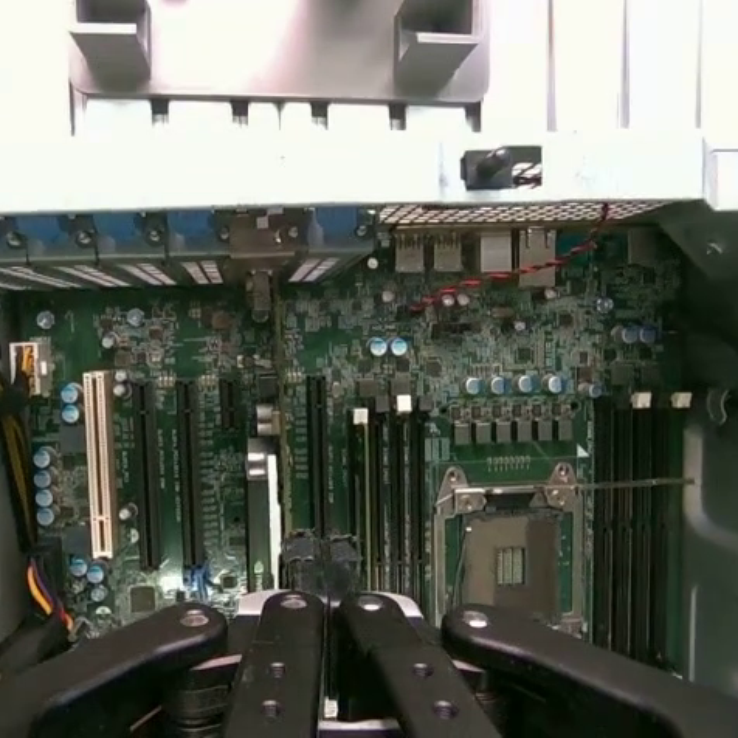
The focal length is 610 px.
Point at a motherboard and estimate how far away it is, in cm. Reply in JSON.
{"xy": [397, 424], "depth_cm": 29.4}
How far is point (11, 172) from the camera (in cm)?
13.6
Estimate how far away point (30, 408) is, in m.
0.29
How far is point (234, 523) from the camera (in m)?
0.30
